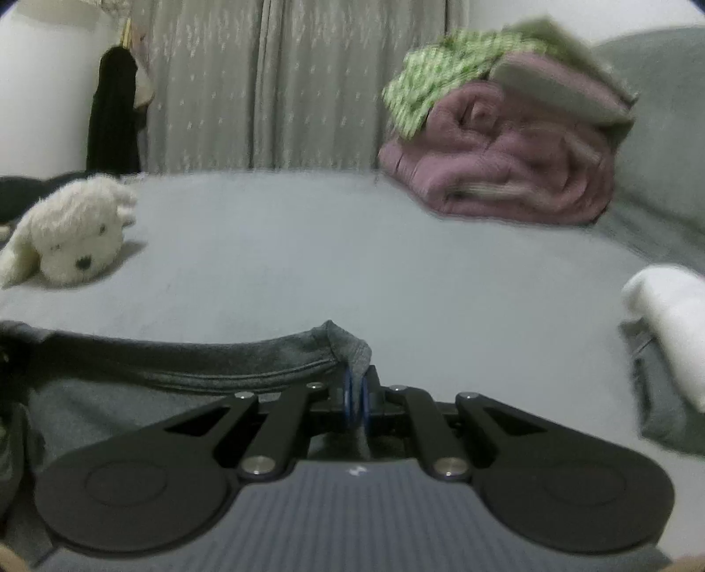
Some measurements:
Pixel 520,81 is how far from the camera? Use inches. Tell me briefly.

The distance from the camera to pixel 520,81 is 19.8 in.

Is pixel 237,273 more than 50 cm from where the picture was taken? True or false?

false

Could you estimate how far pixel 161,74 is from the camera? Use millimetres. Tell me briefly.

The camera is separated from pixel 161,74 by 1539 mm.

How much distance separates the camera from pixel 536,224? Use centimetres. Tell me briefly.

Pixel 536,224 sits 60.6 cm from the camera.

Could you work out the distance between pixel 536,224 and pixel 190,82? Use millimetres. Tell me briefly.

The actual distance between pixel 536,224 and pixel 190,82 is close to 2140 mm.

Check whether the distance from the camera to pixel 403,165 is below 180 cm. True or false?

true

